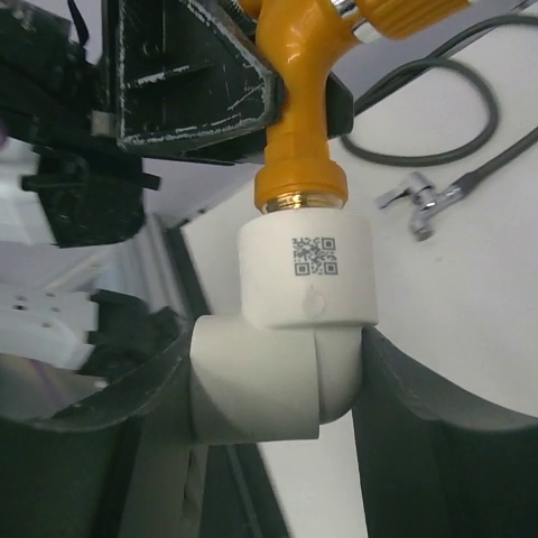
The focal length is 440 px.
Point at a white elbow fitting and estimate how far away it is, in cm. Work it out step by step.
Position in the image: (276, 367)
Endpoints: (284, 211), (284, 438)
Size in pixels = 438 - 211 = 227 px
Actual size ~ 5.7 cm
Distance from the camera = focal length * actual size / size in pixels = 440 * 5.7 / 227 = 11.0 cm
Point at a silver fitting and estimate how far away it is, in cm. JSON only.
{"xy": [429, 202], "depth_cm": 51.0}
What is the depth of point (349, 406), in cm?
11.3
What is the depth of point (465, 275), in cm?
46.5
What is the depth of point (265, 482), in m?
0.434
